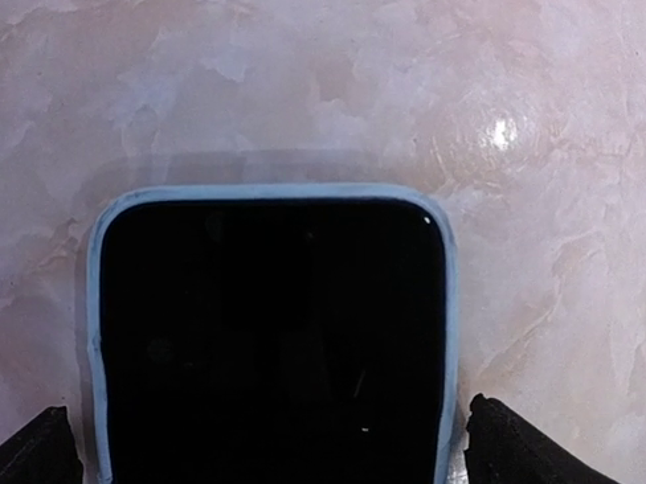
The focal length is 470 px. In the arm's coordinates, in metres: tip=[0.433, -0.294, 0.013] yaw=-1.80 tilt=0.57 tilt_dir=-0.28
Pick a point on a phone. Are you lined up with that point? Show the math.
Phone: pixel (274, 325)
Where the gripper would land: (271, 435)
Gap right in the image ≈ 0.001 m
Gap up in the image ≈ 0.025 m
Image right, in the arm's axes = (cos(yaw), sin(yaw)) = (cos(-1.80), sin(-1.80)) = (-0.227, -0.974)
Image up, in the arm's axes = (-sin(yaw), cos(yaw)) = (0.974, -0.227)
Move = gap right × image right + gap up × image up = 0.001 × (-0.227, -0.974) + 0.025 × (0.974, -0.227) = (0.024, -0.007) m
Goal = tip + move = (0.433, -0.294) + (0.024, -0.007) = (0.457, -0.301) m
Length of the move = √(0.024² + (-0.007)²) = 0.025 m
Lined up (within 0.02 m)? 0.025 ≥ 0.02, so no
